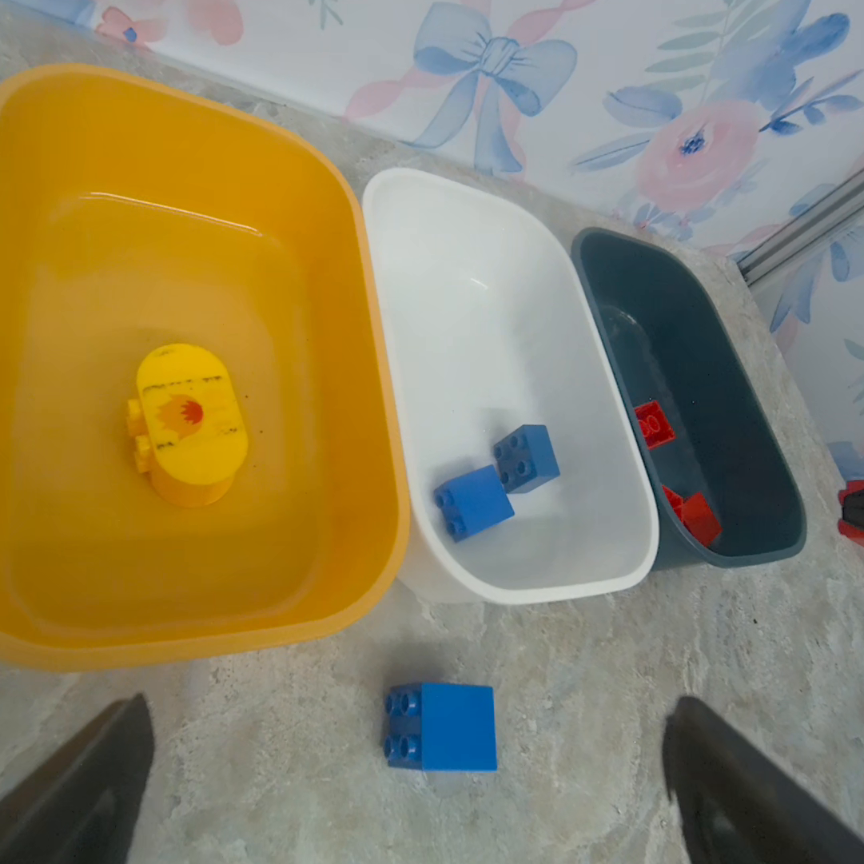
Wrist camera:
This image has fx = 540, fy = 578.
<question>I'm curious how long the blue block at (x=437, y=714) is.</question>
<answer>4.8 cm</answer>
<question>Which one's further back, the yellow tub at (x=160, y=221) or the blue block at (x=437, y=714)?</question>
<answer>the yellow tub</answer>
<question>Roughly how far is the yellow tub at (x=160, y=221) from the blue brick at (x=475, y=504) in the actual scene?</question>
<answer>23.1 cm</answer>
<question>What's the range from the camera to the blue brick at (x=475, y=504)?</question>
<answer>30.6 cm</answer>
